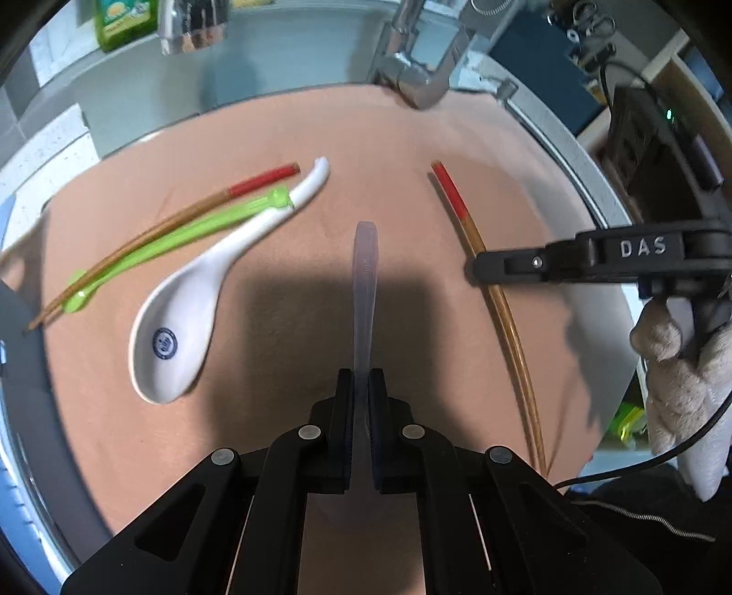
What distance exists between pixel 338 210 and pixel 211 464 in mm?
144

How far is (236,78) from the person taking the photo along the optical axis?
191mm

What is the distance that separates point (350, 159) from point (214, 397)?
0.169m

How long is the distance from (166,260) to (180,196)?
0.045 meters

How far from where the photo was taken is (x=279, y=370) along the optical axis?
0.414 ft

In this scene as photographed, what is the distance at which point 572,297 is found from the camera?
7.71 inches

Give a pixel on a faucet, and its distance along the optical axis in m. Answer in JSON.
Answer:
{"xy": [417, 69], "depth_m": 0.188}

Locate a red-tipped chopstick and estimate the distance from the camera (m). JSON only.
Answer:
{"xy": [174, 220], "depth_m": 0.128}

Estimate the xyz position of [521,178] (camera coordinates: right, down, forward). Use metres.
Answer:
(0.159, -0.124, 0.226)

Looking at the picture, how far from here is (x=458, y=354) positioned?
0.151 metres

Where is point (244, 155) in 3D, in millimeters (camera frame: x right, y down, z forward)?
(-78, -99, 159)

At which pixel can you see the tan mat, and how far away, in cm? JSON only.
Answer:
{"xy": [320, 133], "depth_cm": 18.0}

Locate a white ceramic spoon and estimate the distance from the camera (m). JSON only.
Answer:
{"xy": [192, 311], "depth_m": 0.118}

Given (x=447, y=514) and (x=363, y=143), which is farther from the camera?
(x=363, y=143)

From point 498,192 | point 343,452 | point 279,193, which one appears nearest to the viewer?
point 343,452

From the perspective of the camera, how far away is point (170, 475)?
0.315ft

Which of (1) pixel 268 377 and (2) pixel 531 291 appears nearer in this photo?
(1) pixel 268 377

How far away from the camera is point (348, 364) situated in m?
0.135

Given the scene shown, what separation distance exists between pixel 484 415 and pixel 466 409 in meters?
0.014

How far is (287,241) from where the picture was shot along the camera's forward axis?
0.482 feet

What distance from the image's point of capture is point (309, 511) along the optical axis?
0.107 metres

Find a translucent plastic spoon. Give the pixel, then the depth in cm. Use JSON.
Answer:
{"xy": [365, 293], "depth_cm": 14.6}
